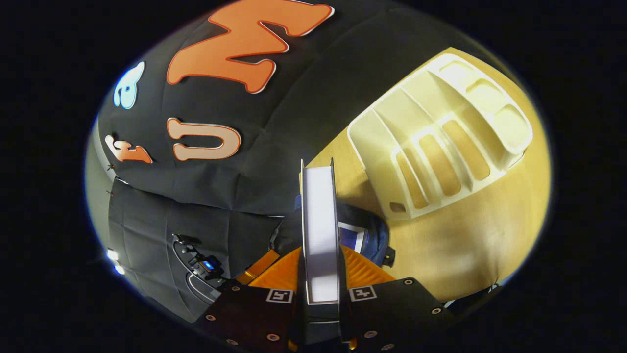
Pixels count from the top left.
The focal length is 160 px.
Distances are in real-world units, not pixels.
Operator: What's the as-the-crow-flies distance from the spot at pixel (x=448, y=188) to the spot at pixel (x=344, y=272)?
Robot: approximately 34.0 cm
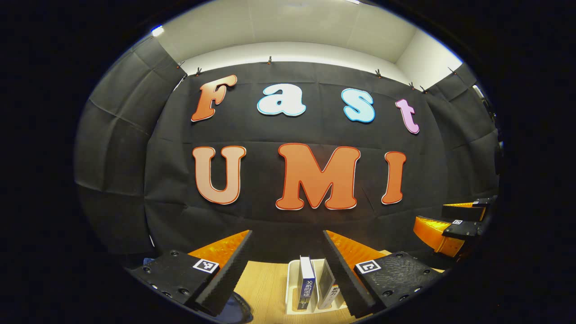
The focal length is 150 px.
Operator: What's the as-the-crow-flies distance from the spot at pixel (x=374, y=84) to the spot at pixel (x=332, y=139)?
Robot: approximately 63.7 cm
